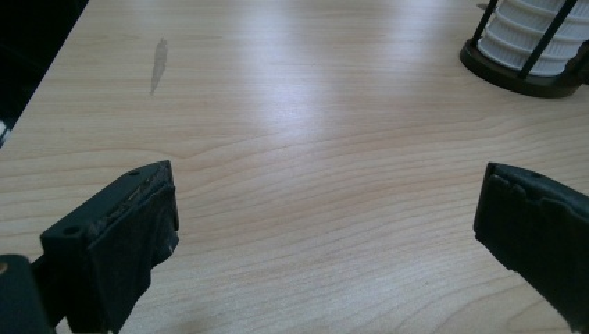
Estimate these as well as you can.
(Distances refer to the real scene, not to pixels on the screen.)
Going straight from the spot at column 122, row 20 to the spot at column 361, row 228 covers 29.9 cm.
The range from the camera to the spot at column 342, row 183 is 16.9 cm.
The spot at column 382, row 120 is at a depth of 21.7 cm.
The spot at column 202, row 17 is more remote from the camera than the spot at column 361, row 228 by 16.6 cm.
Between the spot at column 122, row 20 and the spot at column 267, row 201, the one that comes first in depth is the spot at column 267, row 201.
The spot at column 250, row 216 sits 14.6 cm from the camera.
